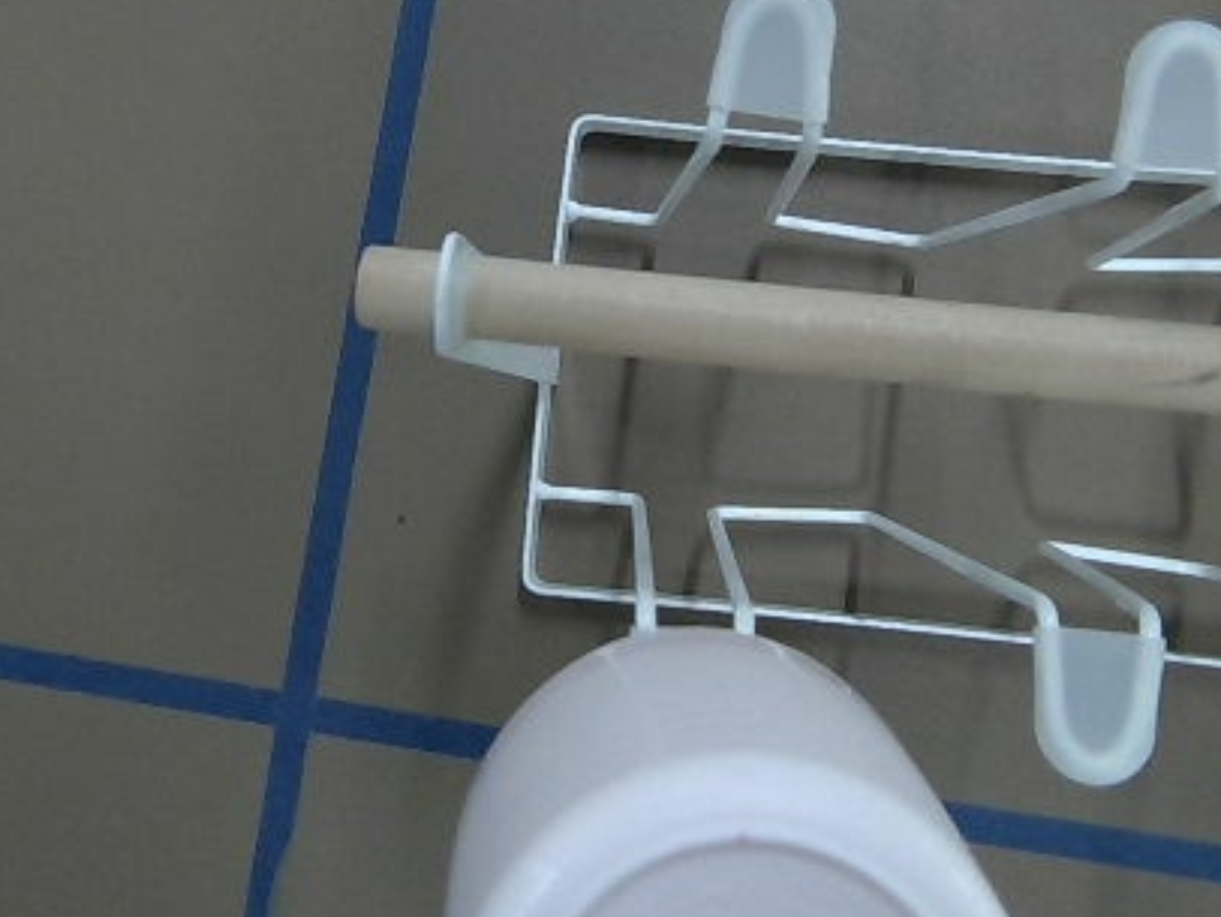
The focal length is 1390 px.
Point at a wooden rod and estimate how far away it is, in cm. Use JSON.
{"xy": [566, 305], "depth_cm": 21.8}
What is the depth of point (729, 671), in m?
0.156
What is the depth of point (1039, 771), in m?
0.372
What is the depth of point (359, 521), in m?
0.391
